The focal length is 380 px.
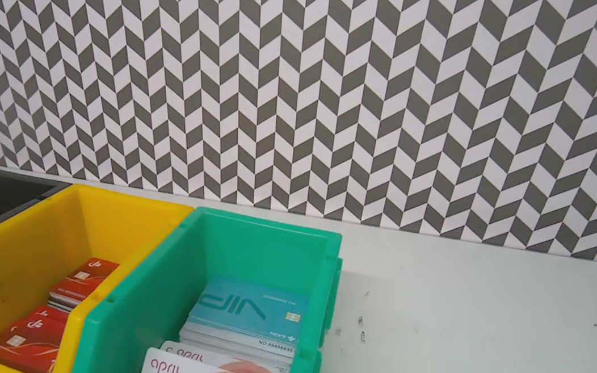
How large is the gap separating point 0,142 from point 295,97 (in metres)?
0.474

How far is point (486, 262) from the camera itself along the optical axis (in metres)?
0.451

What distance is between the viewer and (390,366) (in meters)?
0.292

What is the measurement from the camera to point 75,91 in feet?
1.725

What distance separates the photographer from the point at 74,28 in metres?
0.501

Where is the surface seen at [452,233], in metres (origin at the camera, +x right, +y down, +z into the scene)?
(0.190, 0.060, 0.508)

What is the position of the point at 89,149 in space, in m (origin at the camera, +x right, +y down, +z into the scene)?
(-0.311, -0.050, 0.551)

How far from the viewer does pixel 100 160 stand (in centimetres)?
55.4

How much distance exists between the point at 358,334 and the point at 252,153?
0.911 feet

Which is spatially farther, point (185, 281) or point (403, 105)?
point (403, 105)

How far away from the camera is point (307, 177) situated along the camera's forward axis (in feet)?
1.702

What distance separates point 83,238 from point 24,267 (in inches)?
2.47

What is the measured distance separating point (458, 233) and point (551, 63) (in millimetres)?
186

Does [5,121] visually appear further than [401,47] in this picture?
Yes

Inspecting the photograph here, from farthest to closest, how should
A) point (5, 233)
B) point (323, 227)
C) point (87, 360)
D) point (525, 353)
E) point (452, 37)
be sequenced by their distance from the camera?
point (323, 227) > point (452, 37) > point (525, 353) > point (5, 233) > point (87, 360)

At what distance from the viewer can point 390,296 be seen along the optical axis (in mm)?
381

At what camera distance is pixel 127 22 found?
491 mm

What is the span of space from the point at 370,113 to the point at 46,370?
41.3 cm

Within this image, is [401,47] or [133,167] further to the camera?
[133,167]

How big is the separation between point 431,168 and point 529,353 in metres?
0.225

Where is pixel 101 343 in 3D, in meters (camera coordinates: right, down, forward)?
(-0.104, 0.078, 0.180)

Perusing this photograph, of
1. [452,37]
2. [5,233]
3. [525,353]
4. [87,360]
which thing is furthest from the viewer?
[452,37]

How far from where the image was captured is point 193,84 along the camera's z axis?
50.4cm
